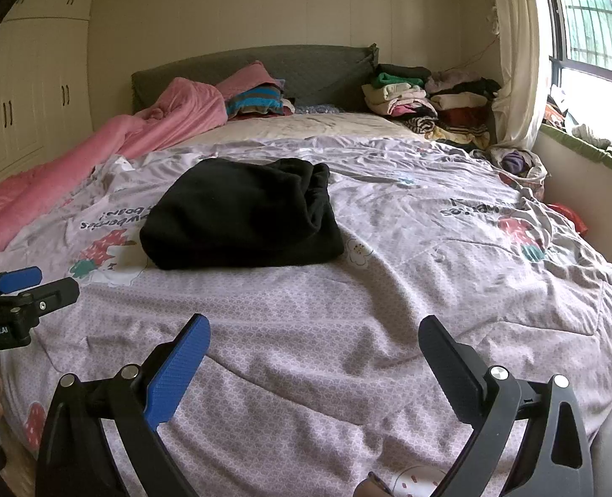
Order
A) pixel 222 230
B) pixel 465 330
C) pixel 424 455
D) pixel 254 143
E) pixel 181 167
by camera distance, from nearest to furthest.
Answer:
pixel 424 455, pixel 465 330, pixel 222 230, pixel 181 167, pixel 254 143

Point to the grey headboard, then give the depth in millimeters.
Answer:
[316, 66], 1697 millimeters

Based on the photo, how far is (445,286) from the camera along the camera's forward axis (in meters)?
0.195

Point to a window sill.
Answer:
(590, 146)

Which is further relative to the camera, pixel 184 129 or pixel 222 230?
pixel 184 129

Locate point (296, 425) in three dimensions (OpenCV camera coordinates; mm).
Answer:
(-6, 101, 122)

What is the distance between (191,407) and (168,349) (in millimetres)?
82

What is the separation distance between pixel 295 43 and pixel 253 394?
243.4 cm

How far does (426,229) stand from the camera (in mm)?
288

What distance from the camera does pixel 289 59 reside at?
167.2 cm

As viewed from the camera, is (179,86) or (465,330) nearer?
(465,330)

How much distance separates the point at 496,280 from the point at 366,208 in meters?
0.200

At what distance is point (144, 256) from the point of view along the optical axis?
10.28 inches

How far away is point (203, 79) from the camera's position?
1678 mm

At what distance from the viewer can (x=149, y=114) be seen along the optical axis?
1.173 metres

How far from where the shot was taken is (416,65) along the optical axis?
1811 mm

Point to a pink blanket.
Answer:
(118, 142)

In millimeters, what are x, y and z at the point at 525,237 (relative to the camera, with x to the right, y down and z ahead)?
(306, -14, 265)

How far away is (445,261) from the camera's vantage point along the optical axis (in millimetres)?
225

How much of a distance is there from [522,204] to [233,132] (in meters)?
1.151
